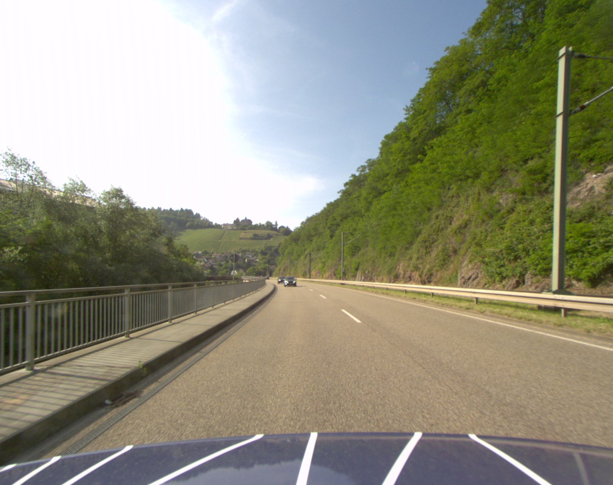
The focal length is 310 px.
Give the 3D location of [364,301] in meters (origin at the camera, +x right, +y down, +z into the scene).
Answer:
(3.65, 3.72, 18.71)

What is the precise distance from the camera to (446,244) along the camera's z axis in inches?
1222

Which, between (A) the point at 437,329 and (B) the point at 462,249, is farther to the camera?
(B) the point at 462,249

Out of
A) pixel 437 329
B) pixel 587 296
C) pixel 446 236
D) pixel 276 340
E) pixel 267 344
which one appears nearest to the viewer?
pixel 267 344

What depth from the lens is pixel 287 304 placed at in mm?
17917

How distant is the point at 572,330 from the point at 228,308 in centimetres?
1259

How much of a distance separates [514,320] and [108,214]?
38.0 meters

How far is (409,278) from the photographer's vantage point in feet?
119

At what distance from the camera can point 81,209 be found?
124 ft

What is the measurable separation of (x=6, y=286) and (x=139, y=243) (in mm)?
21650

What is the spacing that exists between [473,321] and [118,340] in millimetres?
10218

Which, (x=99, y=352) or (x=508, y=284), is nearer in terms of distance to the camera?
(x=99, y=352)

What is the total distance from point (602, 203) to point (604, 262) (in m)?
4.75

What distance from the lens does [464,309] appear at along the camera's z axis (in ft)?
37.5

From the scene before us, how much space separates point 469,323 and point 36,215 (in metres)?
42.0

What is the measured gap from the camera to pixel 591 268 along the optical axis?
47.3ft

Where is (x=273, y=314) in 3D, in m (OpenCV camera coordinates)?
(-1.48, 3.29, 13.63)

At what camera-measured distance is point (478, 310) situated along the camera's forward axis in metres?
10.8

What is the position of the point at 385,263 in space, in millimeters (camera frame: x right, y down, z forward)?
(11783, 3271, 45368)

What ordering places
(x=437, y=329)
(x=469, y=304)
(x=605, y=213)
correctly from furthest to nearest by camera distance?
(x=605, y=213) > (x=469, y=304) > (x=437, y=329)

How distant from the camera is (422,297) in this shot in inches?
659

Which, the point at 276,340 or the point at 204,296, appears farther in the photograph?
the point at 204,296

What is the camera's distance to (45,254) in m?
27.6
